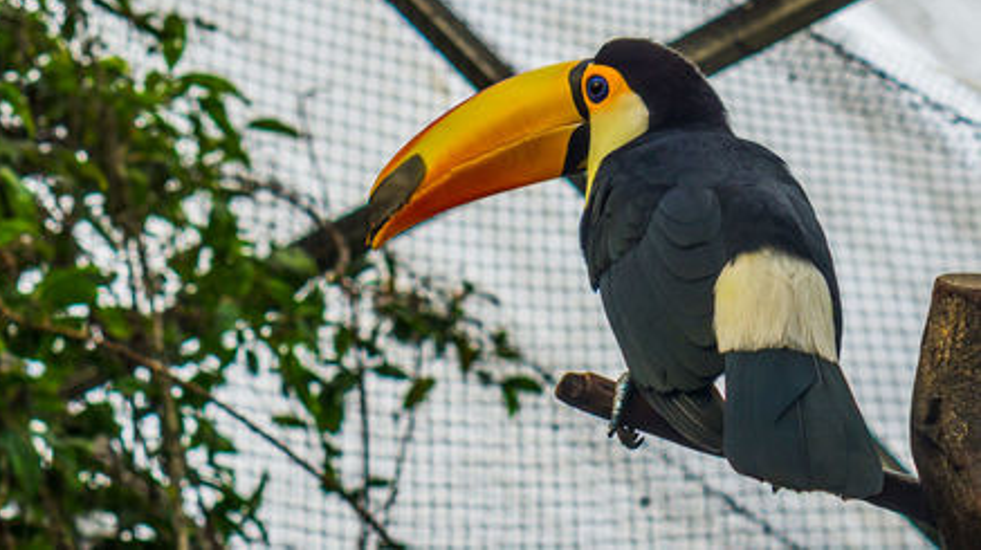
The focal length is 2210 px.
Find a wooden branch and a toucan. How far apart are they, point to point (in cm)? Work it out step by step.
Wooden branch: pixel (652, 423), depth: about 155.5 cm
Toucan: pixel (670, 250), depth: about 153.1 cm
Gap across the image: about 12.2 cm
Depth gap = 155.5 - 153.1 = 2.4 cm
Straight-line distance = sqrt(gap across the image^2 + depth gap^2) = sqrt(12.2^2 + 2.4^2) = 12.4 cm
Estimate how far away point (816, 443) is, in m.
1.354
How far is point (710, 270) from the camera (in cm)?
150.8
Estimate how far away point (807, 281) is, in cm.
147.9
